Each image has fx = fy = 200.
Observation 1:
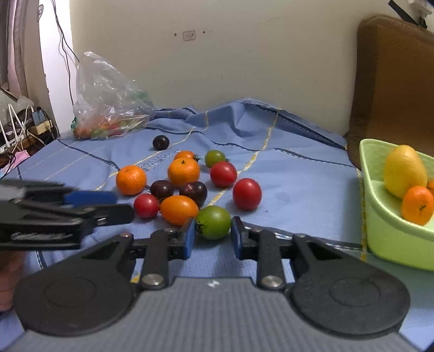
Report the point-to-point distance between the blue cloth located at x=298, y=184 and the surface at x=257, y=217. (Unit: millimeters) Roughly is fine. Around 77 millimetres, point to point.
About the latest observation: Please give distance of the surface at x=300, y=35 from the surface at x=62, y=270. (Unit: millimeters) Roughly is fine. I get 431 millimetres.
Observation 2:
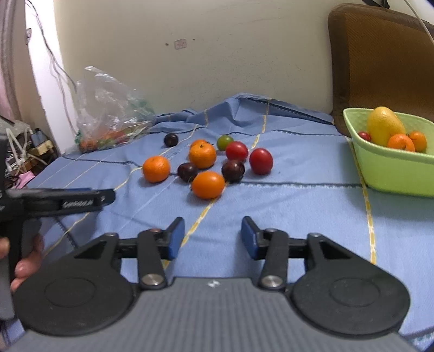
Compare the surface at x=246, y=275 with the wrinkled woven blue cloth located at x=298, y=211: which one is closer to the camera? The surface at x=246, y=275 is closer.
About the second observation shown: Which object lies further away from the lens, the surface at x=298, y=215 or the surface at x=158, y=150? the surface at x=158, y=150
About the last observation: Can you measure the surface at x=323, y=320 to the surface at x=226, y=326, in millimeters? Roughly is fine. About 25 millimetres apart.
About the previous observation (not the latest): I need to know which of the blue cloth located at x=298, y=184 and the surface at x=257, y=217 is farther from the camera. The blue cloth located at x=298, y=184 is the farther one.
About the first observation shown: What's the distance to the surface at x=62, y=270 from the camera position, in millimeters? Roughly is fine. 50 millimetres or so.
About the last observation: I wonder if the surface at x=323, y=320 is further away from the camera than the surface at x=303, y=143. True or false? False
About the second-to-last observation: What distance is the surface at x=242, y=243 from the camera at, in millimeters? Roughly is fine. 98 millimetres.
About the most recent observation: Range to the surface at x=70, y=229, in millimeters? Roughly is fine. Around 209 millimetres.
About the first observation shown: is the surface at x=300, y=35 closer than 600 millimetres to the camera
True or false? True
